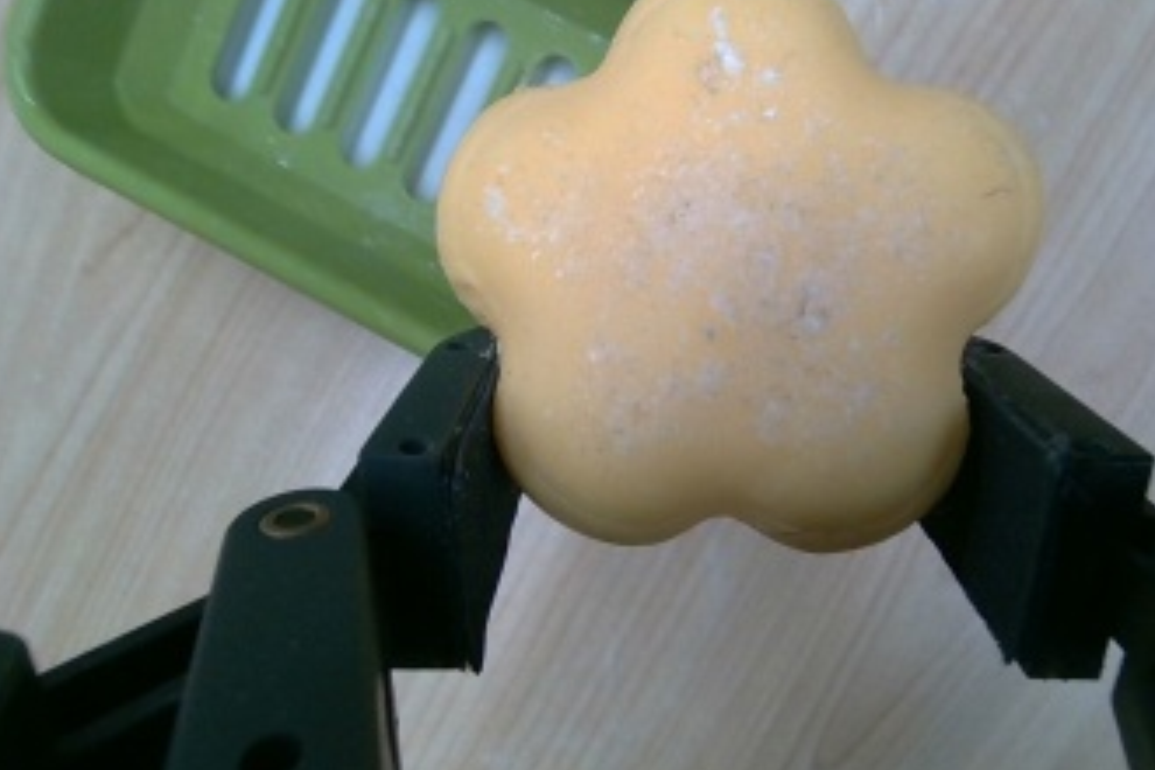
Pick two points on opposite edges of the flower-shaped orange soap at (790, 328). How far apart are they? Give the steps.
Physical span ≈ 5.9 cm
Edges: (495, 109), (958, 454)
Apparent span = √((958 - 495)² + (454 - 109)²) = 577 px
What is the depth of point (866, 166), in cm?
6.8
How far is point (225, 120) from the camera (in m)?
0.173
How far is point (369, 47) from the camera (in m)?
0.165
